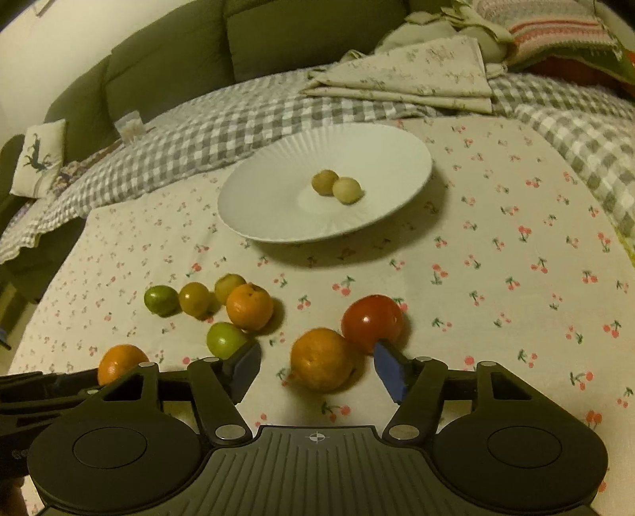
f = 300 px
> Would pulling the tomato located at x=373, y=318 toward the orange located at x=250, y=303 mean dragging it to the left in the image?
yes
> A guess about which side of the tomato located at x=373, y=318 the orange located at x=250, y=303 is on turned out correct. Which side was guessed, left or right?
left
